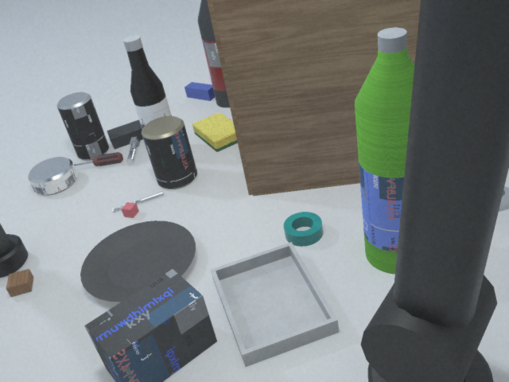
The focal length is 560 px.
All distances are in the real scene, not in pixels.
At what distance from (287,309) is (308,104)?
0.996ft

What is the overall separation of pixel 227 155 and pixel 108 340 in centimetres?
50.4

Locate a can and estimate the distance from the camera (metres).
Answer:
[83,125], 1.079 metres

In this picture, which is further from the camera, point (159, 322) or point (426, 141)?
point (159, 322)

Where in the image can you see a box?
[153,331]

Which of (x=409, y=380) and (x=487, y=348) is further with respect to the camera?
(x=487, y=348)

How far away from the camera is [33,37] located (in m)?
1.87

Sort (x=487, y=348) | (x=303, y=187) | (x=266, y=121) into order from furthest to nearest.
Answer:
(x=303, y=187) > (x=266, y=121) > (x=487, y=348)

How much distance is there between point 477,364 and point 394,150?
0.786 ft

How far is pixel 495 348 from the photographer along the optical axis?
62.5cm

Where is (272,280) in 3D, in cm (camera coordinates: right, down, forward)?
(2.4, 12.1, 76.4)

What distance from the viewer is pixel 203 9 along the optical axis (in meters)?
1.11

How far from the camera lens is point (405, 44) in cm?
59.2

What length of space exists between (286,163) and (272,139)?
0.162 feet

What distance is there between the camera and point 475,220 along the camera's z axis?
40.6cm

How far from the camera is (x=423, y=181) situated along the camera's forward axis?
400 mm

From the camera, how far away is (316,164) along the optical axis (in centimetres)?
89.5

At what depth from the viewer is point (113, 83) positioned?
1434 mm

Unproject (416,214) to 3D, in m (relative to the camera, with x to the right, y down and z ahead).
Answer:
(0.122, 0.018, 0.423)
